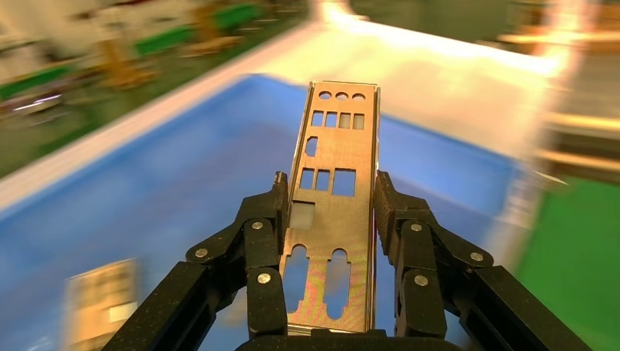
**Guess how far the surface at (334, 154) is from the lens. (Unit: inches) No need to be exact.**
7 in

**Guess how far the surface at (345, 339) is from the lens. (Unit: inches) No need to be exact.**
3 in

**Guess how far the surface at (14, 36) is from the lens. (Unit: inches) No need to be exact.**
99 in

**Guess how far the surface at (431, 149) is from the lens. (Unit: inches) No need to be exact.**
16 in

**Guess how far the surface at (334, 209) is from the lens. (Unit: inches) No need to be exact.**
7 in

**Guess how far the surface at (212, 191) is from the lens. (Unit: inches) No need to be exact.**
17 in

